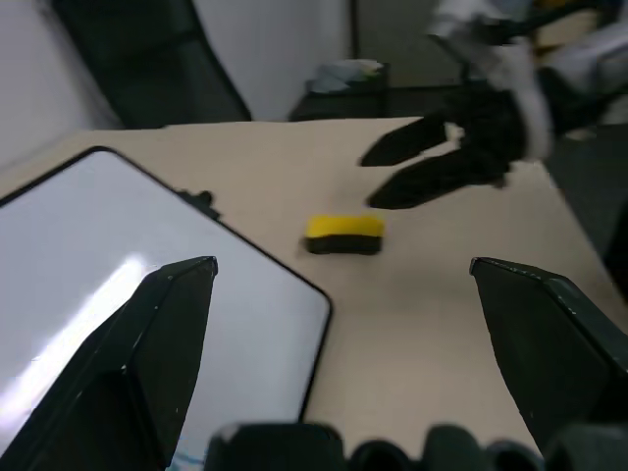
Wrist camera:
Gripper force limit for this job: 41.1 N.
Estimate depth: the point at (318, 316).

About 30.1 centimeters from the camera.

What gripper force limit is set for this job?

41.1 N

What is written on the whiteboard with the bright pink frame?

The whiteboard's frame is black, not pink.

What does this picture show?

A wrist or gripper camera looks over a light-coloured table with a black-edged whiteboard, a yellow and black eraser, and another robot gripper reaching in.

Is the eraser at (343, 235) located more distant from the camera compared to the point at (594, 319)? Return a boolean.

true

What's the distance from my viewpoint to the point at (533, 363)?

About 7.6 centimeters from the camera.

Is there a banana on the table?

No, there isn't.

